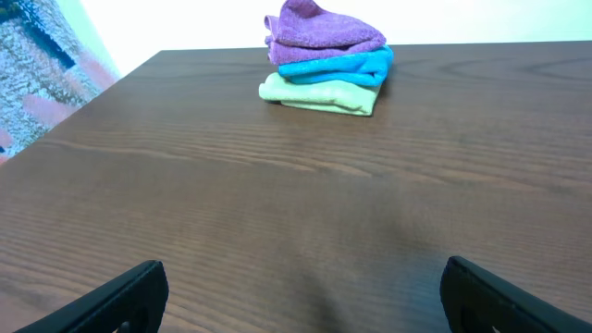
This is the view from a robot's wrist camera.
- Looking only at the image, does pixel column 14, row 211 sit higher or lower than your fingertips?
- higher
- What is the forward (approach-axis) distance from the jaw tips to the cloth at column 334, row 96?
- around 31.4 centimeters
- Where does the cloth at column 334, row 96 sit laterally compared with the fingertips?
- 4.6 centimeters right
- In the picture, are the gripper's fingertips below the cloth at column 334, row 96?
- yes
